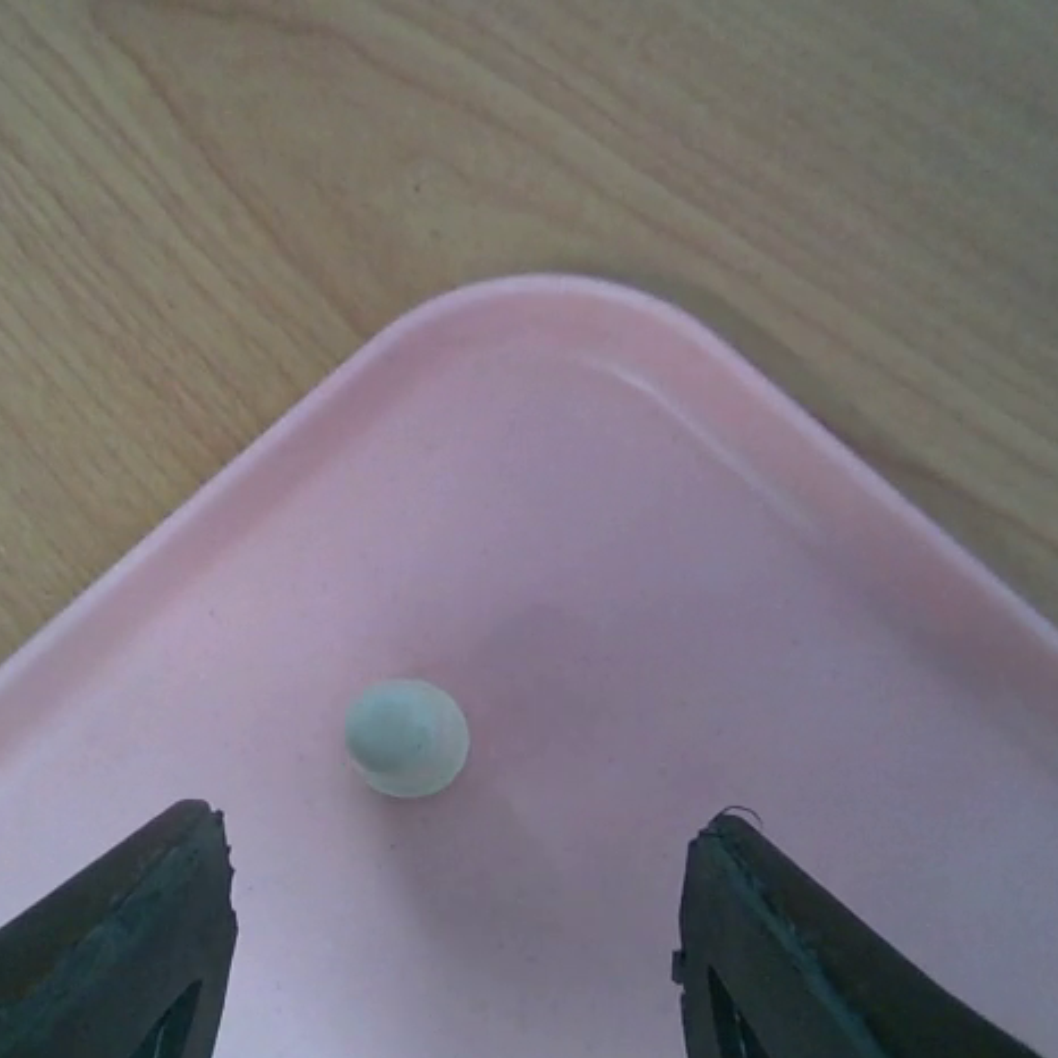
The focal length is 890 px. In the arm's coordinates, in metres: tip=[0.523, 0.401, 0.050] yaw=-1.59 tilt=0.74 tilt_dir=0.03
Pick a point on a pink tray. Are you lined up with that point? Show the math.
Pink tray: at (541, 505)
Spot straight below the gripper: (474, 848)
Offset right in the picture ≈ 0.010 m
Offset up in the picture ≈ 0.048 m
Picture right, in the arm's axes = (cos(yaw), sin(yaw)) = (cos(-1.59), sin(-1.59)) = (-0.019, -1.000)
Picture up, in the arm's axes = (-sin(yaw), cos(yaw)) = (1.000, -0.019)
Move = offset right × picture right + offset up × picture up = 0.010 × (-0.019, -1.000) + 0.048 × (1.000, -0.019) = (0.048, -0.011) m
New position = tip + move = (0.523, 0.401) + (0.048, -0.011) = (0.571, 0.390) m
Distance to move = √(0.048² + (-0.011)²) = 0.049 m
Lined up (within 0.02 m)? 0.049 ≥ 0.02, so no
